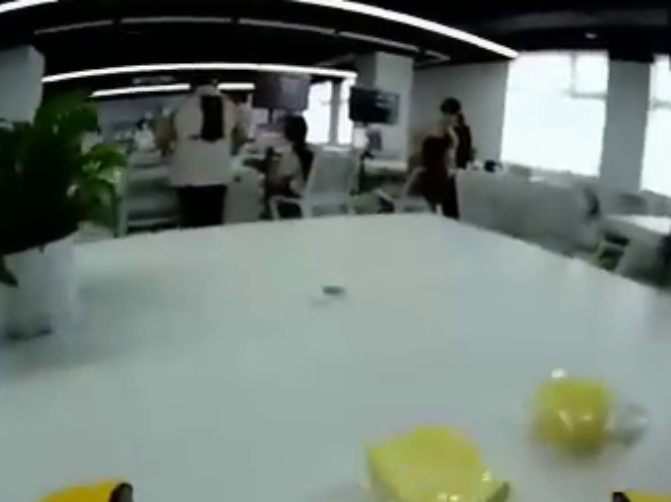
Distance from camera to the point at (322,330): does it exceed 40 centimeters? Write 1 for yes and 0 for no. 1
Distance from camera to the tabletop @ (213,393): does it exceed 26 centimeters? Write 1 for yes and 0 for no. 1
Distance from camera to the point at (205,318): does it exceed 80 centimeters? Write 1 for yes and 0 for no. 0
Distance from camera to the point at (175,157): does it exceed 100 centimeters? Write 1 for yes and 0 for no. 1
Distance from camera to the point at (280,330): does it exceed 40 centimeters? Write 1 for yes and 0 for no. 1
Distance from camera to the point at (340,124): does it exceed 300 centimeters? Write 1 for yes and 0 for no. 1
